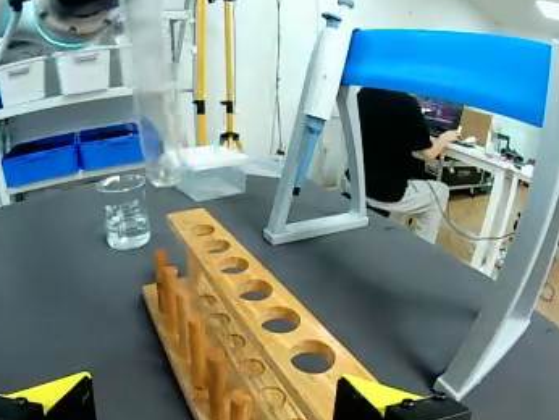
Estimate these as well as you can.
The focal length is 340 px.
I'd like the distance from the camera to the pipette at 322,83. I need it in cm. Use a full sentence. The camera is separated from the pipette at 322,83 by 33.7 centimeters.
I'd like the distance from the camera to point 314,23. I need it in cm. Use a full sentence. The camera is separated from point 314,23 by 263.9 centimeters.
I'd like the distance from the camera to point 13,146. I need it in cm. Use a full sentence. The camera is separated from point 13,146 by 166.8 centimeters.
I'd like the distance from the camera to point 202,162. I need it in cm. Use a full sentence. The camera is separated from point 202,162 by 55.7 centimeters.
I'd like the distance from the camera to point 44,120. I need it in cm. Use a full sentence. The camera is separated from point 44,120 by 177.9 centimeters.
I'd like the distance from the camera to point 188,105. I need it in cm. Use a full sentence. The camera is separated from point 188,105 by 223.5 centimeters.
